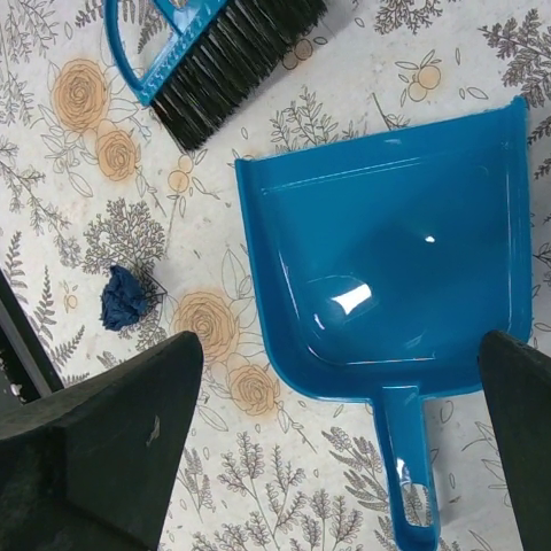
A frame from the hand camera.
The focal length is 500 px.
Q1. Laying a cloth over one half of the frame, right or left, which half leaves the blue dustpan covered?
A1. right

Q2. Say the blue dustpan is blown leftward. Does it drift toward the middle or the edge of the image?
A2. the middle

